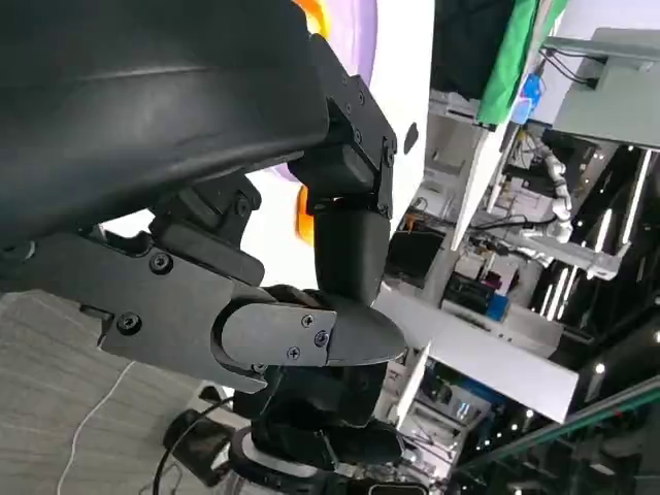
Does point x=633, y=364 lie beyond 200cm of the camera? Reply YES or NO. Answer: YES
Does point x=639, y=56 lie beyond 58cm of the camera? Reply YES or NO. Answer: YES
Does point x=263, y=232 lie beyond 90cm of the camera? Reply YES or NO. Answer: NO
